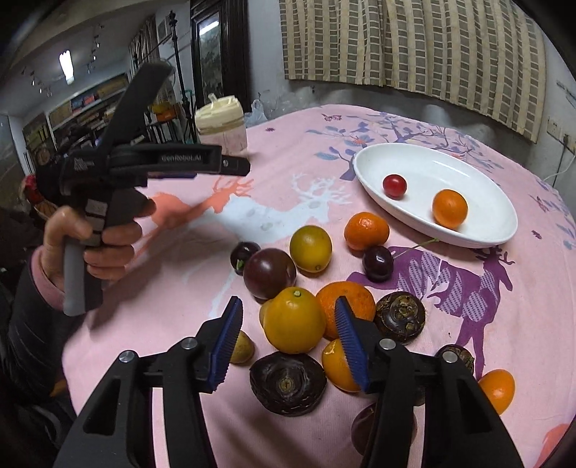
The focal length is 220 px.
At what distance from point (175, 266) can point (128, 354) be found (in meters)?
0.16

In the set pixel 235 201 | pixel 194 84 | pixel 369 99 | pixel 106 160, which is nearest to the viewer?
pixel 106 160

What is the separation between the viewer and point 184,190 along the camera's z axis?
1.068ft

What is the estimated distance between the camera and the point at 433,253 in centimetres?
19.2

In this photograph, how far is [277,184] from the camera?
12.03 inches

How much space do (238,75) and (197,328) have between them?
5.492 ft

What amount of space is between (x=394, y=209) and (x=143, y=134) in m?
4.25

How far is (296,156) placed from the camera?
368 mm

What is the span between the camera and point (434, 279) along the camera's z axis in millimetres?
175

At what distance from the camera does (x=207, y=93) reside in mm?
1398

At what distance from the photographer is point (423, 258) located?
0.627ft

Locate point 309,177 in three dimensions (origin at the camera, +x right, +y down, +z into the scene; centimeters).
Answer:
(3.0, -10.0, 31.3)

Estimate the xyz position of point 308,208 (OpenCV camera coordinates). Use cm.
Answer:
(2.3, -4.4, 26.1)

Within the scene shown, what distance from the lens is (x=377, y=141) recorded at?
1.344 feet

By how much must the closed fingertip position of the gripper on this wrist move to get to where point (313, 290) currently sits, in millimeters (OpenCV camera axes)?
(19, 1, 53)

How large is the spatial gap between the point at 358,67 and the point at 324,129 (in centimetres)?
66.5

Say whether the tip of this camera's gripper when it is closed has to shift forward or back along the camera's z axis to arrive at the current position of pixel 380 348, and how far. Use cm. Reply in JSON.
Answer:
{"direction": "back", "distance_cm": 5.8}

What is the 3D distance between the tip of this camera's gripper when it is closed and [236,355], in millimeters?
51

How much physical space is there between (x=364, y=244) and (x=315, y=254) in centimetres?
4.7

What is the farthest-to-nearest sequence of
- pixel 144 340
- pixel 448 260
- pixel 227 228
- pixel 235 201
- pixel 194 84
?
pixel 194 84, pixel 235 201, pixel 227 228, pixel 448 260, pixel 144 340

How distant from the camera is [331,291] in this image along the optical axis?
0.15 m

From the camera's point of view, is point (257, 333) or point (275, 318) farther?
point (257, 333)

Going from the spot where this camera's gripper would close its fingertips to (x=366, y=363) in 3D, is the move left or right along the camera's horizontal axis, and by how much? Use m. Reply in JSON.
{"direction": "right", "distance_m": 0.026}

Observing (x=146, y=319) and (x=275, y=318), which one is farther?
(x=146, y=319)

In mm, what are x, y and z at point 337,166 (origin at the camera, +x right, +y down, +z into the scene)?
(77, -127, 336)

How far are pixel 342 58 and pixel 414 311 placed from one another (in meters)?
1.14

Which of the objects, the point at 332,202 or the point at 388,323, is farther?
the point at 332,202
